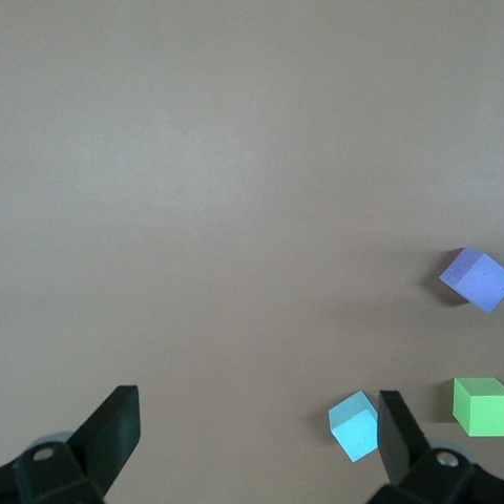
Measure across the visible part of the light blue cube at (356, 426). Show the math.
True span: about 8.1 cm
Opposite edges: (341, 401), (372, 451)
Span in the image = sqrt((372 - 341)^2 + (451 - 401)^2) = 59 px
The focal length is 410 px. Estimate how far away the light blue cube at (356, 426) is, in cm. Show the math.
Distance from the camera = focal length * true span / span in the image = 410 * 8.1 / 59 = 56.3 cm
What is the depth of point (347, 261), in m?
0.60
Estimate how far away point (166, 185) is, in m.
0.59
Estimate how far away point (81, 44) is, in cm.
57.3
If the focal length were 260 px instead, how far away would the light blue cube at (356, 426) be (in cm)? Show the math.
Distance from the camera = focal length * true span / span in the image = 260 * 8.1 / 59 = 35.7 cm
